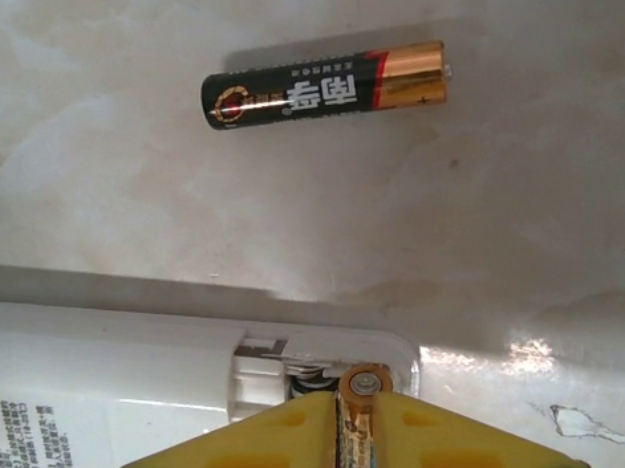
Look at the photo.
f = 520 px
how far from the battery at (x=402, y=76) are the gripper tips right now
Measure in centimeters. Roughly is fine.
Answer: About 6 cm
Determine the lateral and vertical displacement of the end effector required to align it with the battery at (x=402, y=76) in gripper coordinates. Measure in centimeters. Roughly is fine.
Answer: Right: 1 cm, up: 6 cm
